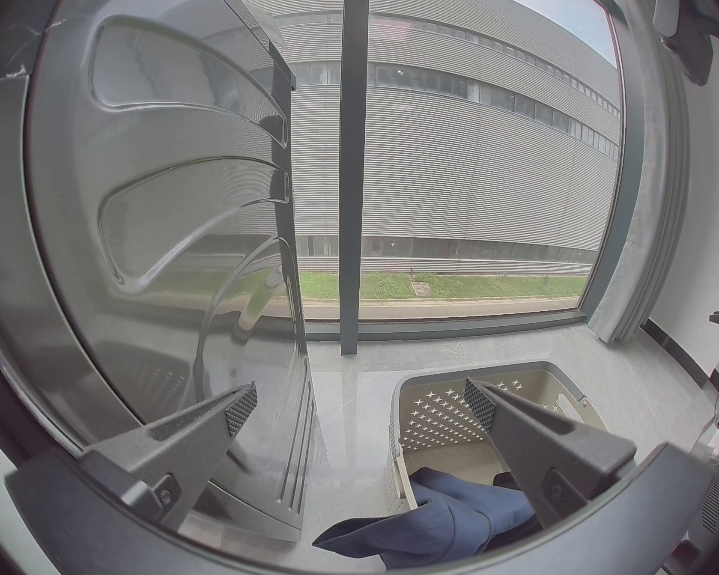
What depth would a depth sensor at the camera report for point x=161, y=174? 0.083 m
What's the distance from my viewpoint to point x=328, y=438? 0.574 m
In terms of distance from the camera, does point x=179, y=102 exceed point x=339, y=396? No
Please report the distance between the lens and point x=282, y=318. 0.318 m
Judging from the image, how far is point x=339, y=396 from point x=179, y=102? 0.784 m
